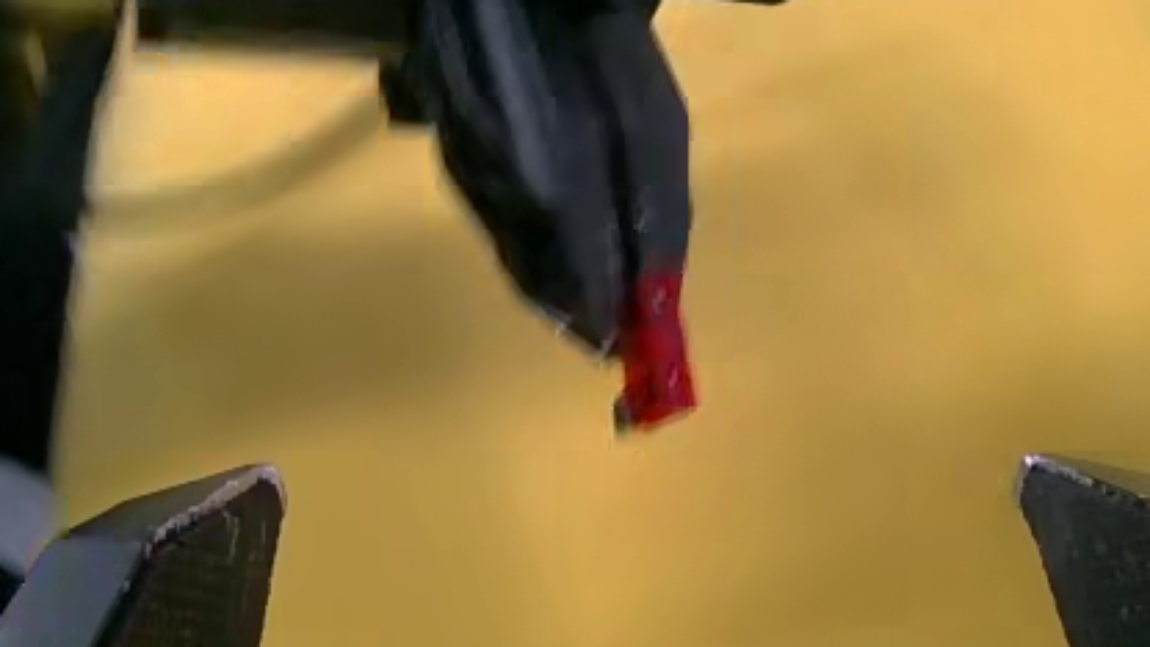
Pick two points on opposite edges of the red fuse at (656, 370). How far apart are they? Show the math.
Physical span ~ 2.1 cm
Endpoints: (656, 269), (656, 427)
Span in pixels = 427 - 269 = 158 px
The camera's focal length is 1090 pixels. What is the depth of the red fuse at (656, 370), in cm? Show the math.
Distance from the camera = focal length * physical span / span in pixels = 1090 * 2.1 / 158 = 14.5 cm
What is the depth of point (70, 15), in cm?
27.1
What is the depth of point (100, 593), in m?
0.070
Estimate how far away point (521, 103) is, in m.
0.155
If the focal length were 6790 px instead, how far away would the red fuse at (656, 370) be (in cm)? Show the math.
Distance from the camera = focal length * physical span / span in pixels = 6790 * 2.1 / 158 = 90.2 cm
